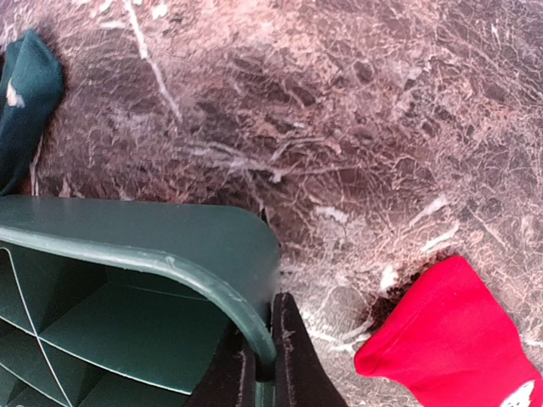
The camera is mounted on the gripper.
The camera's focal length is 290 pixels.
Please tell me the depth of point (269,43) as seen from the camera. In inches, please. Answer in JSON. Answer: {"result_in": 4.7}
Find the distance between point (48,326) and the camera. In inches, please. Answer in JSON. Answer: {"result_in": 4.3}
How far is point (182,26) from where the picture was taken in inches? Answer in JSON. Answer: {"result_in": 4.9}
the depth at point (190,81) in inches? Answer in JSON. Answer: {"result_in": 5.1}
